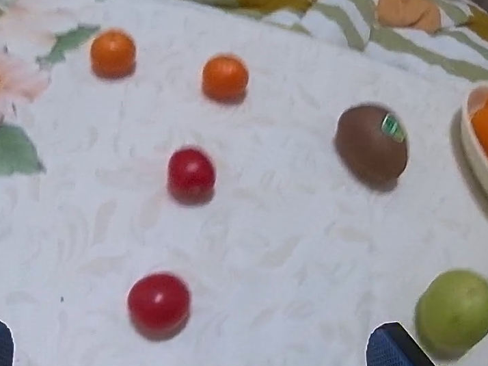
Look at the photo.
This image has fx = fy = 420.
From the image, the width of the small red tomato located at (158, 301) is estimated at 3 centimetres.
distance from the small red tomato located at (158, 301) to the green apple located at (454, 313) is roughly 17 centimetres
